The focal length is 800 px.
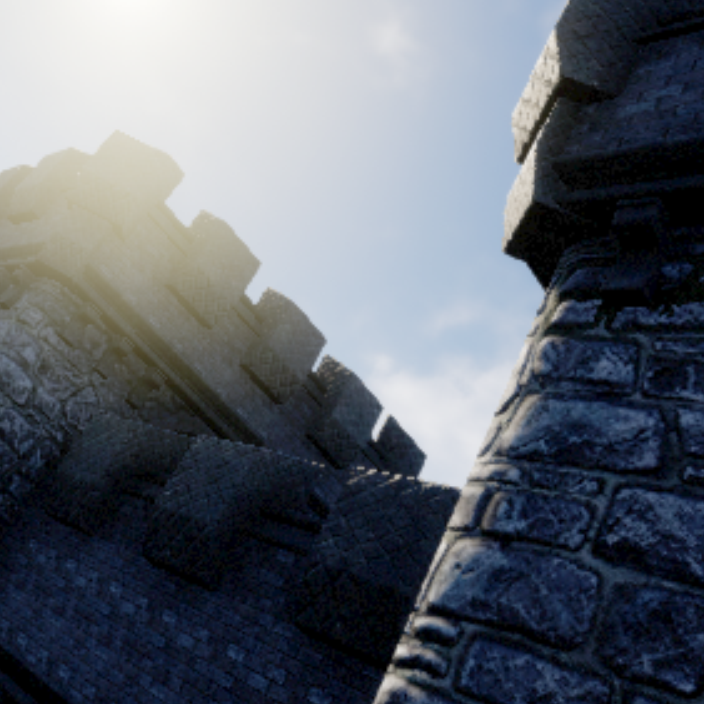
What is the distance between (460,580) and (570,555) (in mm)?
755

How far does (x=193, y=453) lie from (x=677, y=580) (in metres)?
7.42

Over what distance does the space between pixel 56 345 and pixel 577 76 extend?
10.5 meters

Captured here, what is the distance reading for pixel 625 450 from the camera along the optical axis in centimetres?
609

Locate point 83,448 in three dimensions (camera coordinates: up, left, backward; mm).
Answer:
(-1613, 4556, -13262)

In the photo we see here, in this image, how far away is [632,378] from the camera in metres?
6.43

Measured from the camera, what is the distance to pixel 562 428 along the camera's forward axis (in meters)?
6.45

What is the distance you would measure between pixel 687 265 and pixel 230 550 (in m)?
6.47

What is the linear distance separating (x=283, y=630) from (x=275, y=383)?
851 centimetres

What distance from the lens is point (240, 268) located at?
54.4 ft

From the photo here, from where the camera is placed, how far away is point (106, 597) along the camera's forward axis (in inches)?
449

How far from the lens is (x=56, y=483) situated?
1316cm

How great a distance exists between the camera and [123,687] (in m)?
10.2

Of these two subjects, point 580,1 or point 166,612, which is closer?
point 580,1

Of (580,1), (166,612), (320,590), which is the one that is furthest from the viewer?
(166,612)

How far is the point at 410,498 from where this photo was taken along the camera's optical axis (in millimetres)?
9100

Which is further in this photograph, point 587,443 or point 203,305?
point 203,305

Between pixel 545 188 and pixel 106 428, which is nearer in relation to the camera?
pixel 545 188

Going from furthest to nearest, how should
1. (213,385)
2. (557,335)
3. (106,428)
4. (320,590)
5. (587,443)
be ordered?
(213,385) > (106,428) > (320,590) > (557,335) > (587,443)

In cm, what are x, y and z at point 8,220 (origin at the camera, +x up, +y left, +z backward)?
(300, 802, -1733)

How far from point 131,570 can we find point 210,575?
1758 millimetres

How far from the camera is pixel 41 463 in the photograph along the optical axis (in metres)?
14.5

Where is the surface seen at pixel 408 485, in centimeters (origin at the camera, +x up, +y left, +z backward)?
(-136, -50, -922)
